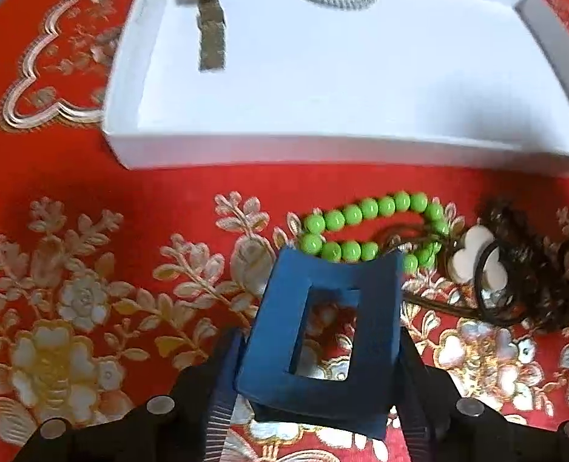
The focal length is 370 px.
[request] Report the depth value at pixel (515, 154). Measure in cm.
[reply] 17.7 centimetres.
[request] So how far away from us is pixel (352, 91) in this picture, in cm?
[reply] 20.5 centimetres.
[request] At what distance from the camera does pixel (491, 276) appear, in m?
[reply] 0.167 metres.
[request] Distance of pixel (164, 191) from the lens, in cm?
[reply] 17.7 centimetres.
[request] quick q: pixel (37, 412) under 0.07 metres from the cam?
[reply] Nope.
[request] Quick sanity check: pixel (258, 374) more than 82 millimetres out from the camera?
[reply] Yep.
